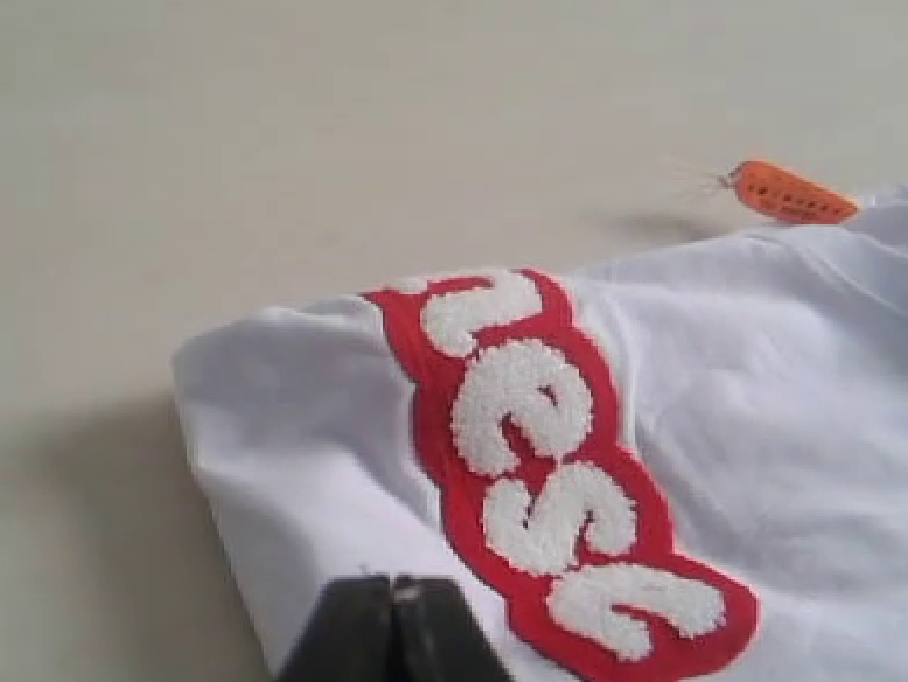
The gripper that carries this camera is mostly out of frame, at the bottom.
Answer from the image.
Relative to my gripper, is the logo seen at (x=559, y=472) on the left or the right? Right.
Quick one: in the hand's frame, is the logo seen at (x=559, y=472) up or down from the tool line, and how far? Down: 0.081 m.
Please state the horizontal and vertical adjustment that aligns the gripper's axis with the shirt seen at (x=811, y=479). Right: 0.127 m, down: 0.086 m.
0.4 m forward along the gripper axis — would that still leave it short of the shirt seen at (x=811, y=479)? No.
